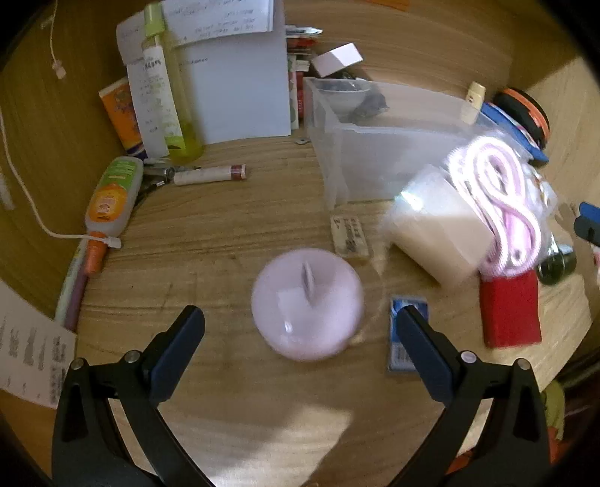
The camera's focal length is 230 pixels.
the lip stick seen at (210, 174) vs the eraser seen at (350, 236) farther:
lip stick
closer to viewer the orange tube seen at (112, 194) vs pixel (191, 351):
pixel (191, 351)
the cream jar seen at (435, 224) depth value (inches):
4.7
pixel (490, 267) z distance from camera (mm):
132
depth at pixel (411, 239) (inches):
5.1
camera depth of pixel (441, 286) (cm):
14.8
